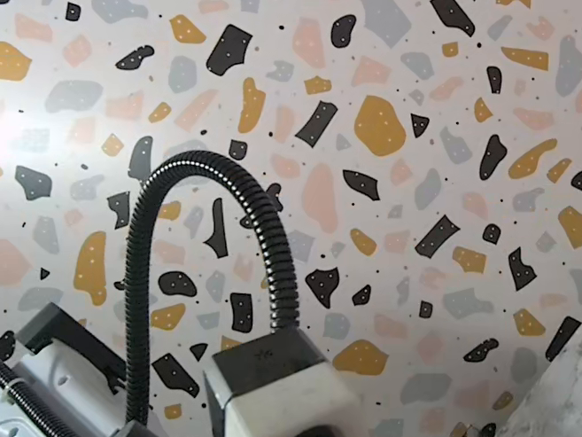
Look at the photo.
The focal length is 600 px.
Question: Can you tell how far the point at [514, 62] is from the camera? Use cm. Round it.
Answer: Estimated at 64 cm.

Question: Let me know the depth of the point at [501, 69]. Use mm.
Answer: It's roughly 642 mm from the lens.

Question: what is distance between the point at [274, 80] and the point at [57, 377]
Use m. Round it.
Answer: My estimate is 0.37 m.

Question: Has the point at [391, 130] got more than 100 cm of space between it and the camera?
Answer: No

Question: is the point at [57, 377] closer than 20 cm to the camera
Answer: No

